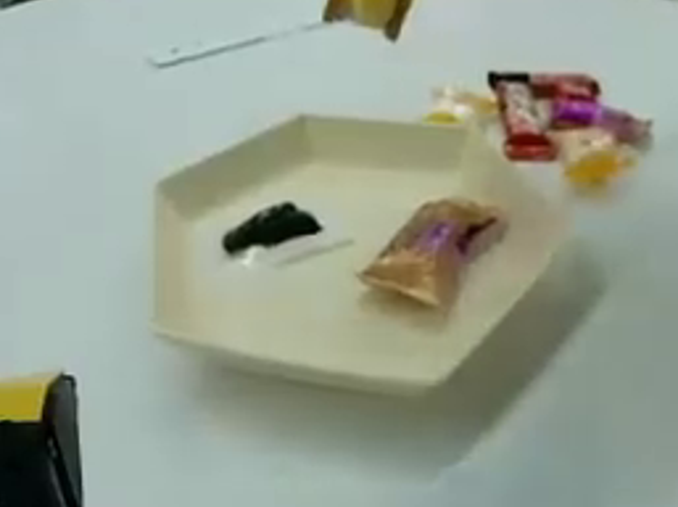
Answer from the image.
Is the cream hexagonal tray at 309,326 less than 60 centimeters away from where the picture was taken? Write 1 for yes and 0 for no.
1

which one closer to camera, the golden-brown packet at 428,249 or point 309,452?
point 309,452

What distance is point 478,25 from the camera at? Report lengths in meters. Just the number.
0.61

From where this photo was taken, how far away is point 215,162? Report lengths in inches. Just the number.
13

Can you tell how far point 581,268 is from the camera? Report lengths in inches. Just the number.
11

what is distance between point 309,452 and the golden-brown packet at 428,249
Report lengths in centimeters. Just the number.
11

